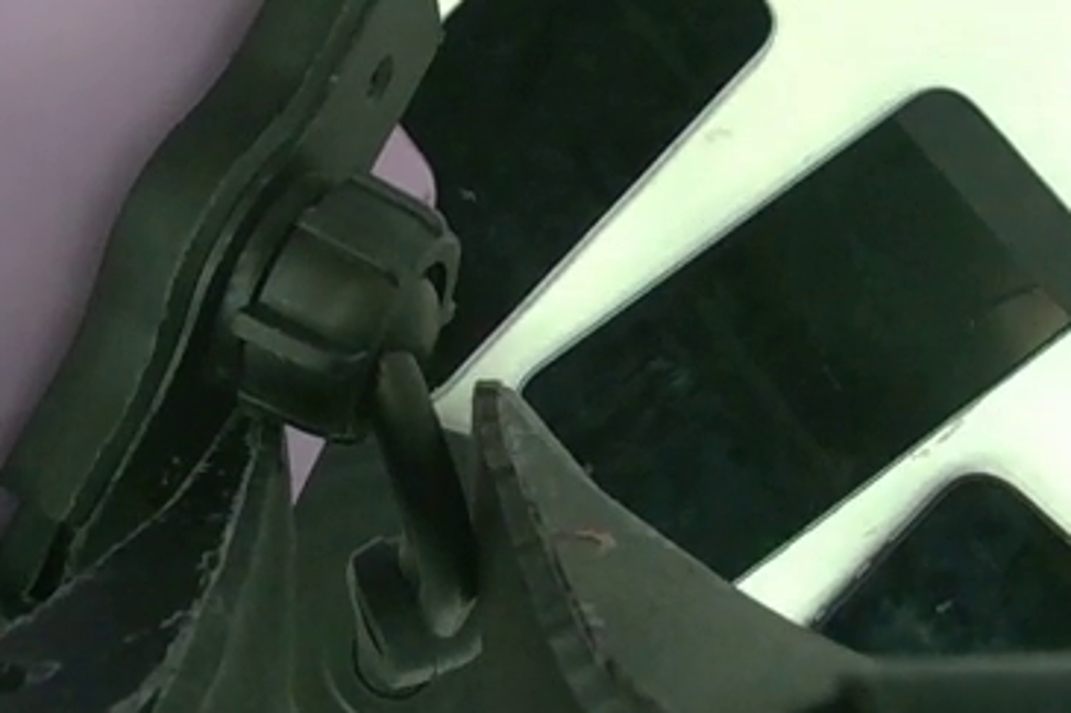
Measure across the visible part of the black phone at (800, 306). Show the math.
Physical size ≈ 6.9 cm
Edges: (741, 226), (907, 449)
Apparent size = √((907 - 741)² + (449 - 226)²) = 278 px
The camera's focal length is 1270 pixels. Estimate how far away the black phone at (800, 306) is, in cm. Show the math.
Depth = focal length · physical size / apparent size = 1270 · 6.9 / 278 = 31.5 cm
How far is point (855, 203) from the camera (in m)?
0.328
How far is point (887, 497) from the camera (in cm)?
31.4
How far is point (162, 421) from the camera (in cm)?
12.7
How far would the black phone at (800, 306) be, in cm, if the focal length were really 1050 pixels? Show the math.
Depth = focal length · physical size / apparent size = 1050 · 6.9 / 278 = 26.1 cm
